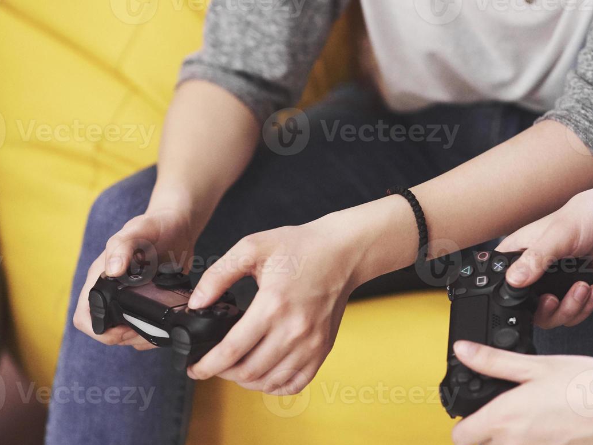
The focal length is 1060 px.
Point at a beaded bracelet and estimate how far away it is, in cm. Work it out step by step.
Location: (418, 221)
Opposite edges: (402, 187), (426, 260)
Size in pixels = √((426 - 402)² + (260 - 187)²) = 77 px
Actual size ≈ 6.7 cm
Depth = focal length × actual size / size in pixels = 1060 × 6.7 / 77 = 92.2 cm
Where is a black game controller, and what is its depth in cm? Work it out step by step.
Location: (497, 320)
Opposite edges: (443, 404), (567, 258)
Size in pixels = √((567 - 443)² + (404 - 258)²) = 192 px
Actual size ≈ 15.3 cm
Depth = focal length × actual size / size in pixels = 1060 × 15.3 / 192 = 84.5 cm
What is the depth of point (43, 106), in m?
1.276
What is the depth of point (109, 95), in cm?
126.5
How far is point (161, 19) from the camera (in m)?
1.279
